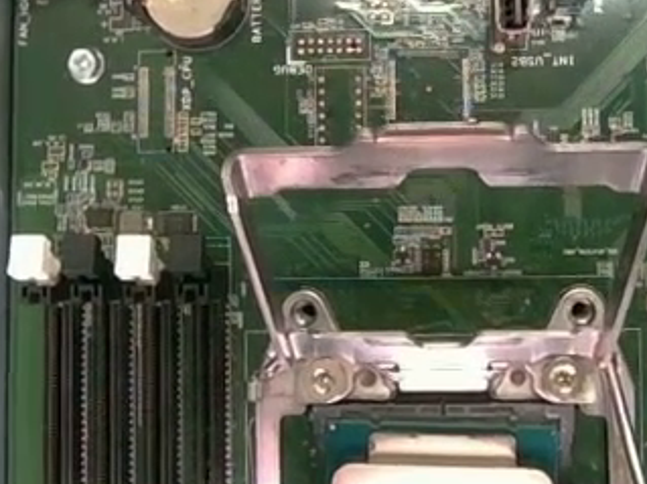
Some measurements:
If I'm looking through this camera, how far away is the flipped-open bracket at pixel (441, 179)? 0.162 m
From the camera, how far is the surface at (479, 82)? 0.163 m
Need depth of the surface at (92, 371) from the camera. 0.170 m
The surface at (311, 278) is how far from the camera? 0.168 m
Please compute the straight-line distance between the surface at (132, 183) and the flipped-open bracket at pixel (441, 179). 0.065 m
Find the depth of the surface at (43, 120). 0.175 m
